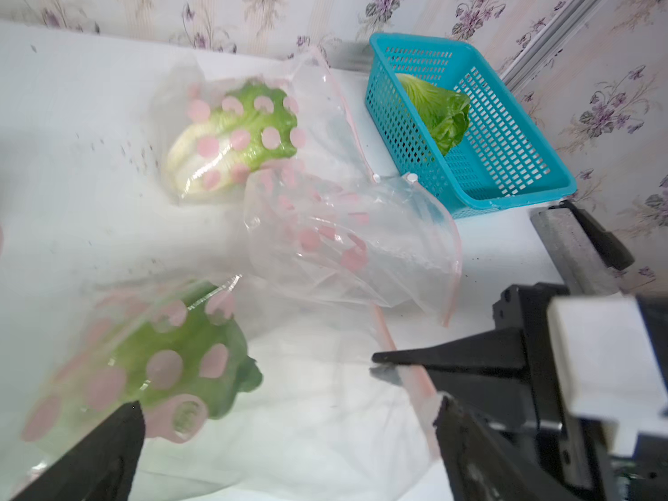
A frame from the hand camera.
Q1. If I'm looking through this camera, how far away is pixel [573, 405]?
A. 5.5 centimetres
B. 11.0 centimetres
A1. B

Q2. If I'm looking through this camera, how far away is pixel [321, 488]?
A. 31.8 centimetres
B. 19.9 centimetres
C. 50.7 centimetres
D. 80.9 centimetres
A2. A

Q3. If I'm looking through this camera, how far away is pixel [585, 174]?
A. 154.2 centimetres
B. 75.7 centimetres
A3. B

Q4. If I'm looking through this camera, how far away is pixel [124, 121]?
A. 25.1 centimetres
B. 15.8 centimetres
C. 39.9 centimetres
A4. C

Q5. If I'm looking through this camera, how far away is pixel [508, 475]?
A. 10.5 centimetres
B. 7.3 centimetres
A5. B

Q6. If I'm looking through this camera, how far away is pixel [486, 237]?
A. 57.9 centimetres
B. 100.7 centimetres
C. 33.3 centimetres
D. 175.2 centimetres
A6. A

